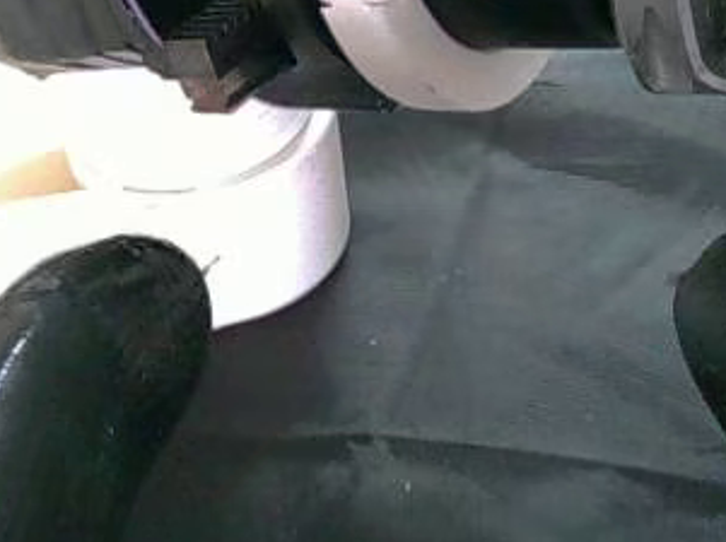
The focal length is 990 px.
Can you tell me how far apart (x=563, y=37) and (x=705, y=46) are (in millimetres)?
14

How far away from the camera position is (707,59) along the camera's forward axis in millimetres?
88

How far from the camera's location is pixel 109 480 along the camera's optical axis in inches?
2.85

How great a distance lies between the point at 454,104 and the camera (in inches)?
4.33

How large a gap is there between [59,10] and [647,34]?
65 mm

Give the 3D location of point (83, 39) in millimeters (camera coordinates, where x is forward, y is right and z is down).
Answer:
(111, -32, -26)

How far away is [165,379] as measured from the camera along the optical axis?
0.279ft

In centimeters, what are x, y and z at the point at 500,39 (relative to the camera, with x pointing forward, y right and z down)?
(10.0, 1.4, -2.4)

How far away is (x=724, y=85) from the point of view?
0.085 m

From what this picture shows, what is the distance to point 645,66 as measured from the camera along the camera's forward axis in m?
0.088

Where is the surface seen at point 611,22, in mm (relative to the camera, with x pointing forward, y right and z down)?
(90, 23, -23)

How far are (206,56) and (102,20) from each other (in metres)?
0.015

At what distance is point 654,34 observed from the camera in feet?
0.287

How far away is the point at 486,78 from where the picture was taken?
110mm

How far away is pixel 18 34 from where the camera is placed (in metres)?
0.119
